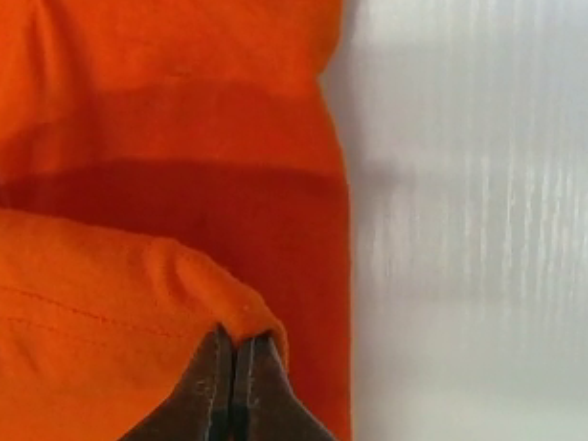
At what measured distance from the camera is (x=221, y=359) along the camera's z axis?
127 mm

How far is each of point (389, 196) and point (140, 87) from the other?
72mm

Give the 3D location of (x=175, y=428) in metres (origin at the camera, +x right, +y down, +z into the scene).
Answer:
(-0.015, 0.027, 0.094)

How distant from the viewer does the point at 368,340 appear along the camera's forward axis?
21.9 centimetres

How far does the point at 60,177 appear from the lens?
21.1 centimetres

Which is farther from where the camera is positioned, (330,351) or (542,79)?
(330,351)

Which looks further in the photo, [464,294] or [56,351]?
[464,294]

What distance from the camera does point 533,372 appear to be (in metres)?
0.209

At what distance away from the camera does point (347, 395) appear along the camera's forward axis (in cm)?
21.5

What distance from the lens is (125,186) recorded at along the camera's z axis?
0.208 metres

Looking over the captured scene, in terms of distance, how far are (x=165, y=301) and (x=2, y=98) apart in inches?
3.24

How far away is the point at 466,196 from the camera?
0.196 metres

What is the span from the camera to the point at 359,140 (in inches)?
7.80

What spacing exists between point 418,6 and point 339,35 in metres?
0.020

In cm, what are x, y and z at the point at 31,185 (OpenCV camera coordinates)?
(-7.5, -1.0, 21.2)

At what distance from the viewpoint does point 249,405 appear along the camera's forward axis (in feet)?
0.340

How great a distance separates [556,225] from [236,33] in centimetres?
9.3

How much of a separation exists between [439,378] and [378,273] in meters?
0.037

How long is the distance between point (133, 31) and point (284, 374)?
0.110 m

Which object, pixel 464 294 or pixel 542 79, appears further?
pixel 464 294

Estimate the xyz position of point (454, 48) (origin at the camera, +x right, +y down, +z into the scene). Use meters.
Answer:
(0.039, -0.041, 0.184)
